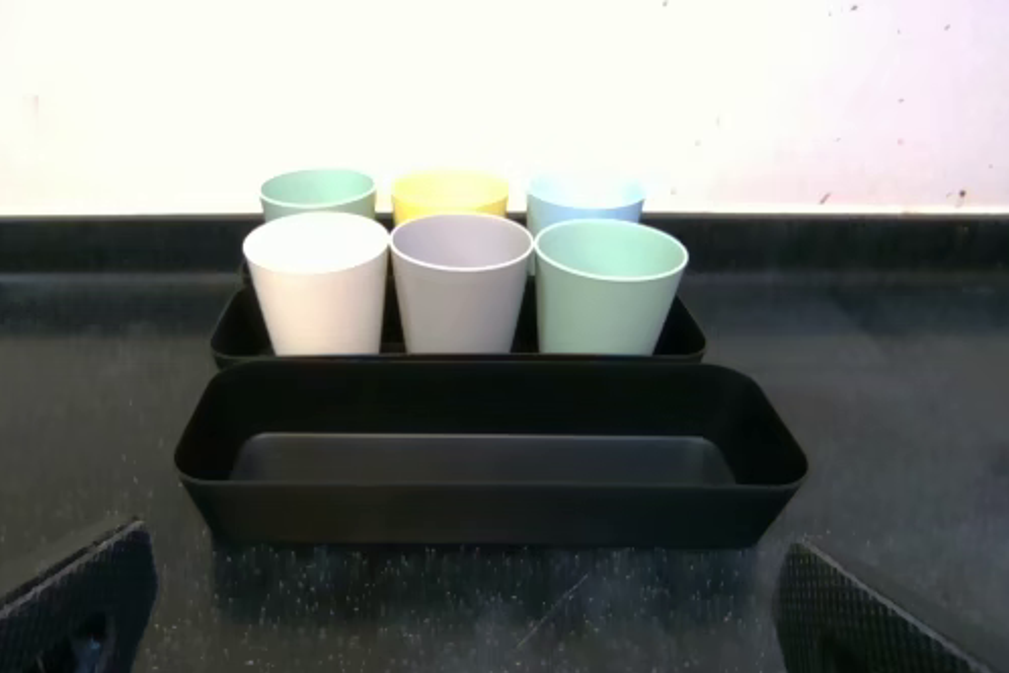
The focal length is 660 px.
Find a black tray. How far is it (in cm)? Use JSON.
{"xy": [616, 453], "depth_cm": 34.1}
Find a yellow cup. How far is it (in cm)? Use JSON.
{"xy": [414, 193], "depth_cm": 46.4}
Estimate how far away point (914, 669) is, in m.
0.071
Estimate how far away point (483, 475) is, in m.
0.328
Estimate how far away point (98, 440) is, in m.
0.351
